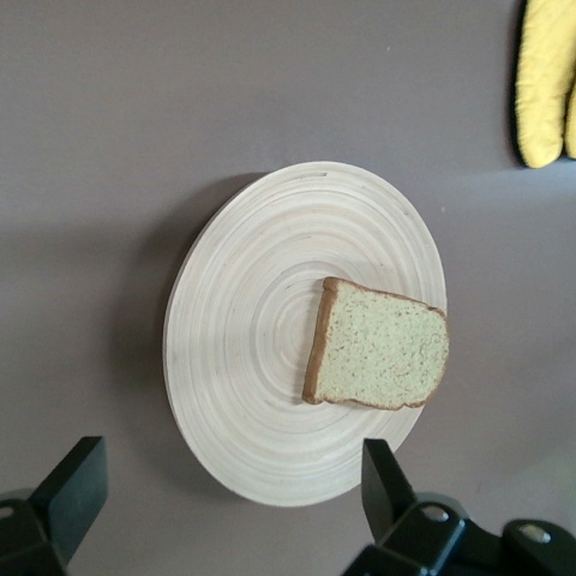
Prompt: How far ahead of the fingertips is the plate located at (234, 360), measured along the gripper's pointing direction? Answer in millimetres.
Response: 230 mm

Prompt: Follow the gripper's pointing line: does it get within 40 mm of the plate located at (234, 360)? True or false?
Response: True

